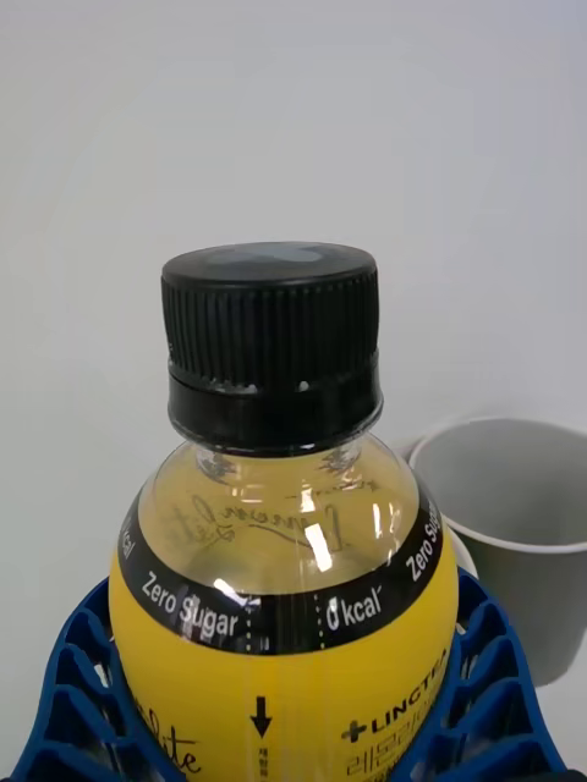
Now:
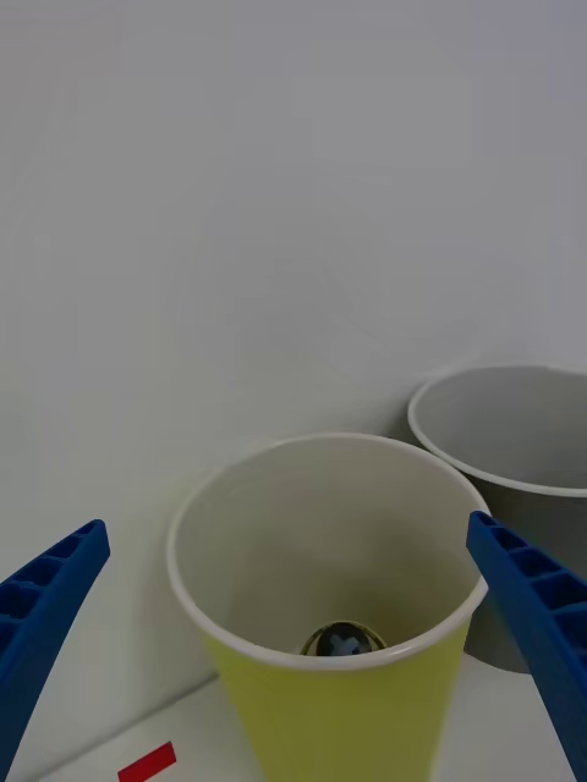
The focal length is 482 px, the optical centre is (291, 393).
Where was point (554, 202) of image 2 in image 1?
[529, 276]
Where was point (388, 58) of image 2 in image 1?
[376, 183]
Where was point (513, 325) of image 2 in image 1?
[497, 382]
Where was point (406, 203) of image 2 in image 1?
[397, 297]
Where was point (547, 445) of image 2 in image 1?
[531, 488]
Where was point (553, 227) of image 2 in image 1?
[530, 297]
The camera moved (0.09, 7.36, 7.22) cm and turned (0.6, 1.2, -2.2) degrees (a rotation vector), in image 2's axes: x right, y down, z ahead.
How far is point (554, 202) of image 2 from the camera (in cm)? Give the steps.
Match in image 1: (529, 276)
Lens distortion: small
With the camera's turn undone = (529, 276) rotated by (-0.6, -1.2, 2.2) degrees = (520, 291)
Disparity in y = 291 − 202 = 89 px
Pixels from centre = 291 − 393 = -102 px
Depth = (focal length × move down − pixels from centre × move ahead) ÷ disparity = (482 × 7.36 − (-102) × 7.22) ÷ 89 = (3547.52 − (-736.44)) ÷ 89 = 4283.96 ÷ 89 = 48.1 cm
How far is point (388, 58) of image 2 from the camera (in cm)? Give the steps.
Match in image 1: (376, 183)
Lens distortion: small
With the camera's turn undone = (376, 183) rotated by (-0.6, -1.2, 2.2) degrees = (373, 193)
Disparity in y = 193 − 58 = 135 px
Pixels from centre = 193 − 393 = -200 px
Depth = (focal length × move down − pixels from centre × move ahead) ÷ disparity = (482 × 7.36 − (-200) × 7.22) ÷ 135 = (3547.52 − (-1444)) ÷ 135 = 4991.52 ÷ 135 = 37.0 cm
